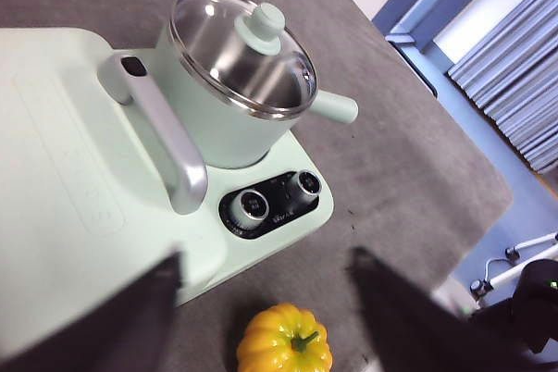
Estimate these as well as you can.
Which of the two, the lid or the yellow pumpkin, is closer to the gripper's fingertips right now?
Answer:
the yellow pumpkin
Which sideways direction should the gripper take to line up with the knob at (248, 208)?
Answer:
left
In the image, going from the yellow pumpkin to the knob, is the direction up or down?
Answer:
up
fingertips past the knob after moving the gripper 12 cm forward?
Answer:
no
